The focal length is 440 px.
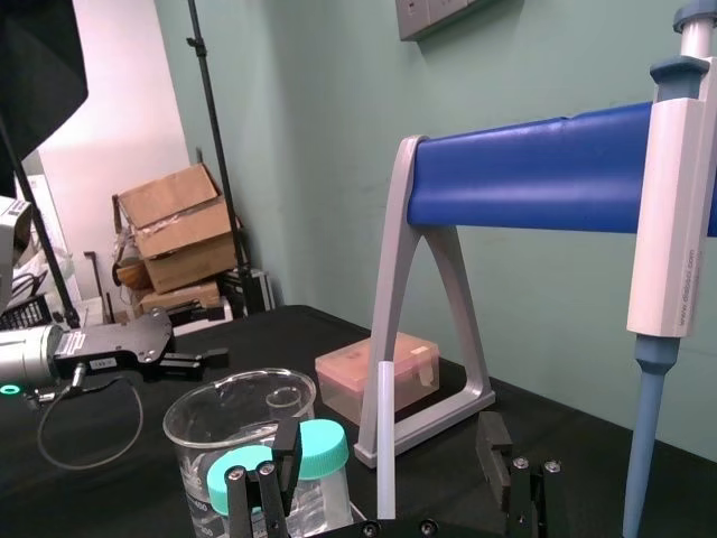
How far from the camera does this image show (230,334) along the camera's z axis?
2.521ft

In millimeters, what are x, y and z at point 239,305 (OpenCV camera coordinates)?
(-496, 117, 1768)

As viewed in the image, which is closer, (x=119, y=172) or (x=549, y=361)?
(x=549, y=361)

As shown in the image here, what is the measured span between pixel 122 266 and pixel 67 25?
1.18 metres

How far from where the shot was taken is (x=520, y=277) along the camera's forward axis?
0.77 metres

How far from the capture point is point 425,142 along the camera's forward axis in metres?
0.35

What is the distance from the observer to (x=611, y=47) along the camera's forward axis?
566 millimetres

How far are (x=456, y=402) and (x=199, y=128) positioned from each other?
2163 millimetres

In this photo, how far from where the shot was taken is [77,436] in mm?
492

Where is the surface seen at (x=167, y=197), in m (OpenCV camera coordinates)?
(-0.770, -0.308, 1.730)

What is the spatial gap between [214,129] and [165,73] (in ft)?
5.18

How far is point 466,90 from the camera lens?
2.534 ft

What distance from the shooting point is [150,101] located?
234.2 cm

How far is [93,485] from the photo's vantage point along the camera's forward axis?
402 millimetres

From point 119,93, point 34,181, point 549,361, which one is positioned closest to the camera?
point 549,361

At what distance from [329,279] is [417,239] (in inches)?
41.02

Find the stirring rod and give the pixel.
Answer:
[383, 438]

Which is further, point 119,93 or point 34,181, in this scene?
point 119,93
